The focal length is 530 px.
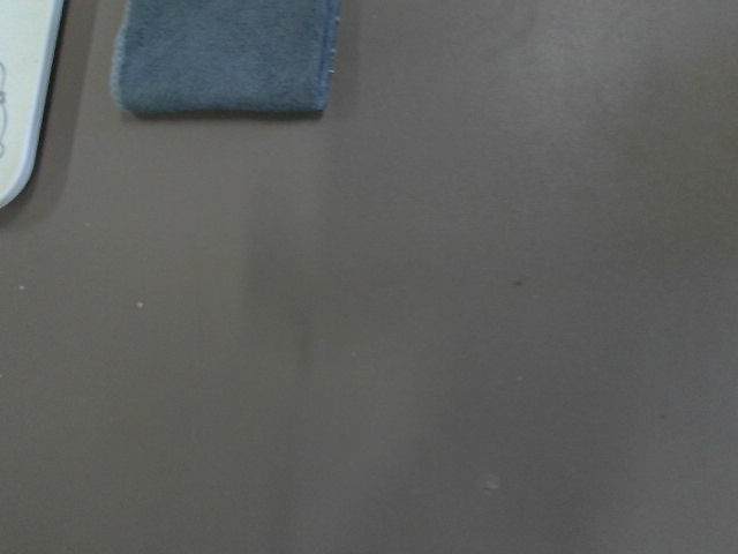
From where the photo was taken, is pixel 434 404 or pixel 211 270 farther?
pixel 211 270

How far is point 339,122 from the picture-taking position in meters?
0.282

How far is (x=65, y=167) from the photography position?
31.6 cm

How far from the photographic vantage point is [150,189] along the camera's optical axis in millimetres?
302

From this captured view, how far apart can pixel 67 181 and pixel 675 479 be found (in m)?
0.354

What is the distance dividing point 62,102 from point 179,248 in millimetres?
125

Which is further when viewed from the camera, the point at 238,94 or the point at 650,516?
the point at 238,94

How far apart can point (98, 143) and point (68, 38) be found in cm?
7.4

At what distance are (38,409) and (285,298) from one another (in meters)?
0.161

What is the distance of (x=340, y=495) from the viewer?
261 mm

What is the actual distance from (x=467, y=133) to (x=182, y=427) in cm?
21.3

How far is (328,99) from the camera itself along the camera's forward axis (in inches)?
11.23

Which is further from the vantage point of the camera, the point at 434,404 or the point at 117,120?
the point at 117,120

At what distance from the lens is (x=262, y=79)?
28.4cm

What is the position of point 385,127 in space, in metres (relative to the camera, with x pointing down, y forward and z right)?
(-0.077, 0.277, 0.009)

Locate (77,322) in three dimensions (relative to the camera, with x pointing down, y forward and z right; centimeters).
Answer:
(2.7, 30.3, -16.6)

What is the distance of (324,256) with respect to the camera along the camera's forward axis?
10.86 inches

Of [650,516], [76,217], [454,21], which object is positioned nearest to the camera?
[650,516]

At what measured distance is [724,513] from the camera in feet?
0.742

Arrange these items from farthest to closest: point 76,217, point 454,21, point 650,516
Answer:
1. point 76,217
2. point 454,21
3. point 650,516

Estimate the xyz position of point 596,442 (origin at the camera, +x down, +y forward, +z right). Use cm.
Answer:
(7.6, 24.0, 10.3)

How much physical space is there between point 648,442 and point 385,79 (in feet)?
0.708

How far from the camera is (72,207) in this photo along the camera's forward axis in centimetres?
31.2
